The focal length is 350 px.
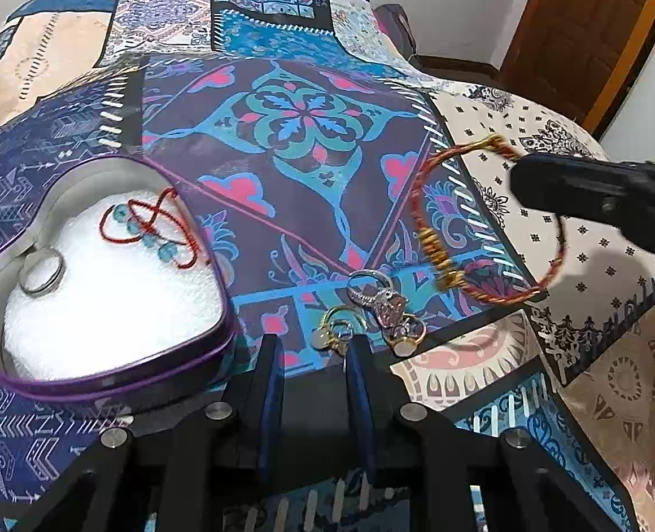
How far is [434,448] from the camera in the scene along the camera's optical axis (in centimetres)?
6.5

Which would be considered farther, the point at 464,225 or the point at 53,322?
the point at 464,225

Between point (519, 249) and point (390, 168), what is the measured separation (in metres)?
0.10

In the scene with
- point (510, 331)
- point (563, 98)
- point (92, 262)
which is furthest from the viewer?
point (563, 98)

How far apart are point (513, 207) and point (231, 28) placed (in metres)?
0.47

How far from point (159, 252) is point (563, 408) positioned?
0.19m

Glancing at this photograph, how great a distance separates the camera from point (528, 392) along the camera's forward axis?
0.13 meters

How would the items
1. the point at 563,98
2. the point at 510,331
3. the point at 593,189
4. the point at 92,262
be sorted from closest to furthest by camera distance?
the point at 593,189 < the point at 92,262 < the point at 510,331 < the point at 563,98

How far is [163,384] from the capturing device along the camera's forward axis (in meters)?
0.09

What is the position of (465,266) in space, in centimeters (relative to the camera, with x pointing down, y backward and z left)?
(0.0, -17.5, -7.4)

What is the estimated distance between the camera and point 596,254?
17.2 cm

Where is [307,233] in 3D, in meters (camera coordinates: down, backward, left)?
(-0.015, -0.159, 0.009)

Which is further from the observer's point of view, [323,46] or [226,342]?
[323,46]

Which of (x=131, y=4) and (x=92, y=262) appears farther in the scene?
(x=131, y=4)

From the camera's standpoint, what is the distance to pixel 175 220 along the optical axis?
11.8 centimetres

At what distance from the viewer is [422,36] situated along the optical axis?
1471 mm

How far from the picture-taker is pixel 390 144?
195 mm

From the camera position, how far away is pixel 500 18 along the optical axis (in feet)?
4.81

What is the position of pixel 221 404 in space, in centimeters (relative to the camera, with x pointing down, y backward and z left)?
(3.4, -7.7, 2.6)

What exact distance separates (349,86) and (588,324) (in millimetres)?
218

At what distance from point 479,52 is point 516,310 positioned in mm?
2167

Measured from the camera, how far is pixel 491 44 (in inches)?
64.33

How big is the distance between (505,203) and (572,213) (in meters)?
0.12
